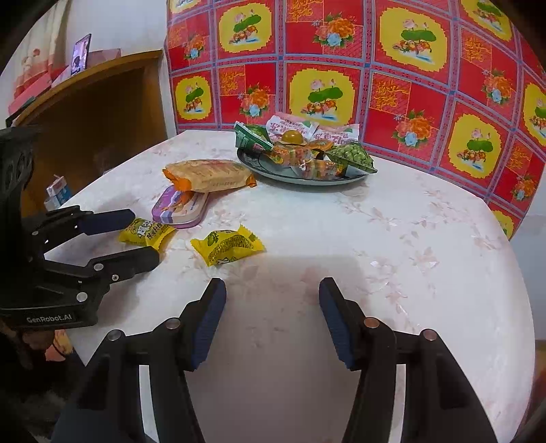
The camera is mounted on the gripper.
Determine whether the surface at [241, 198] is located at a distance greater than 0.34 m from the camera. Return a boolean.
Answer:
false
Figure out whether the surface at [315, 251] or the surface at [137, 340] is nearer the camera.
Answer:
surface at [137, 340]
Order the surface at [262, 77] and the surface at [361, 306] by distance to the camera: which is closest?
Answer:
surface at [361, 306]
The surface at [315, 251] to the surface at [210, 213], how far? (in m)
Answer:
0.100
The surface at [210, 213] is how far from the camera? (in m)
Answer:
0.186
